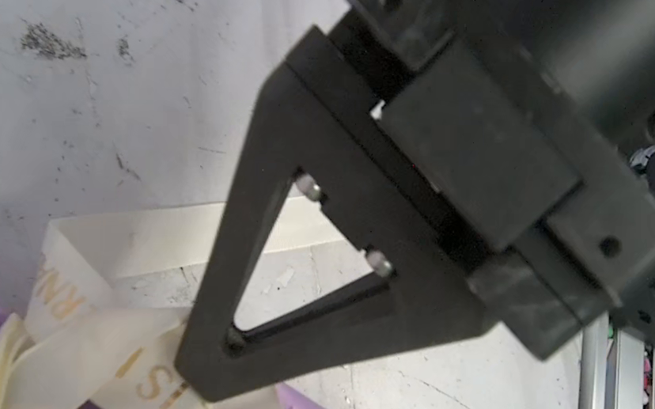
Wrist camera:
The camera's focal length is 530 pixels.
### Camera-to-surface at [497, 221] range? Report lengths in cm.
around 8.5cm

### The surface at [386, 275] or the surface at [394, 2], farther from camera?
the surface at [386, 275]

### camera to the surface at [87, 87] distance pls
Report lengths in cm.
around 24.7cm

